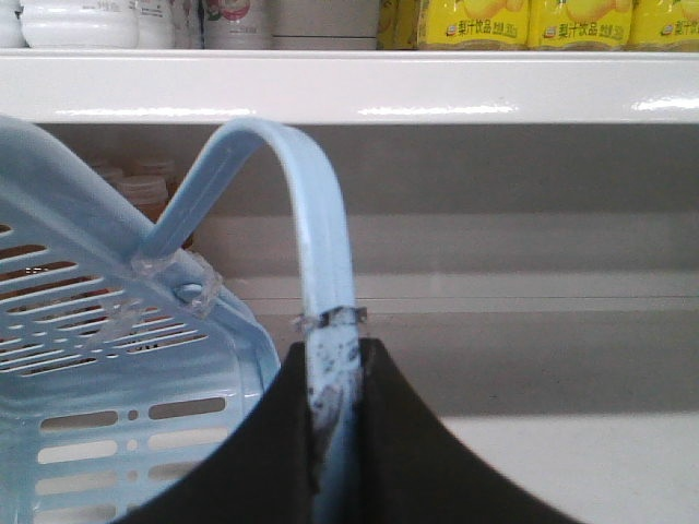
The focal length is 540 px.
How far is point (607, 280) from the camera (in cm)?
64.8
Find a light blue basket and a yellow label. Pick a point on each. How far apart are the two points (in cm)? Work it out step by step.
Light blue basket: pixel (134, 360), depth ~ 29.1 cm
Yellow label: pixel (561, 22), depth ~ 30.9 cm
Offset across the image ~ 30.0 cm
Depth offset = 30.9 - 29.1 = 1.8 cm
Total distance = sqrt(offset across the image**2 + depth offset**2) = sqrt(30.0**2 + 1.8**2) = 30.1 cm
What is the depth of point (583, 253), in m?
0.637
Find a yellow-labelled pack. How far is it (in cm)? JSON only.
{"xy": [666, 24], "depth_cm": 31.1}
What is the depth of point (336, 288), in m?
0.100
